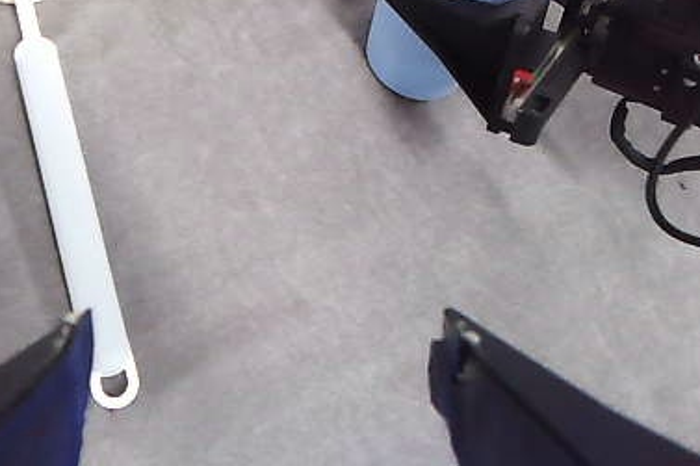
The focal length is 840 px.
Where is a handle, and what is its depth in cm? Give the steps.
Pixel: (36, 56)
Edge pixels: (28, 36), (120, 408)
Size in the image = √((120 - 28)² + (408 - 36)²) = 383 px
Real size ≈ 17.0 cm
Depth = focal length × real size / size in the image = 840 × 17.0 / 383 = 37.3 cm
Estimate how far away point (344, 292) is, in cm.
39.5
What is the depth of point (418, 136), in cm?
45.2
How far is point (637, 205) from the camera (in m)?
0.475
